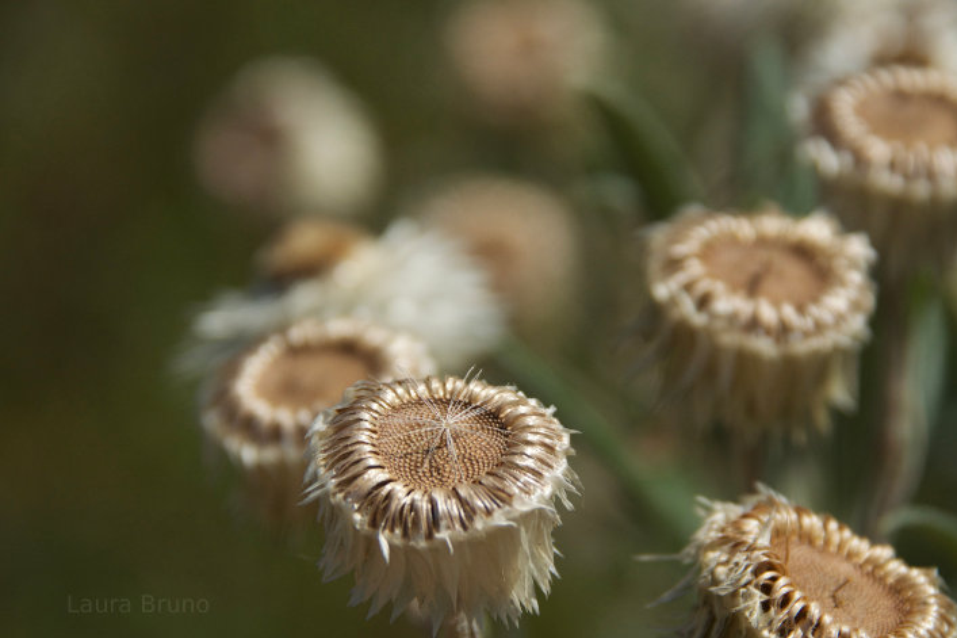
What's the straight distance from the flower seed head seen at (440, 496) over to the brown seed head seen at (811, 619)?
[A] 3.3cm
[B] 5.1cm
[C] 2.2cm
C
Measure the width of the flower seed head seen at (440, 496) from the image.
1.4cm
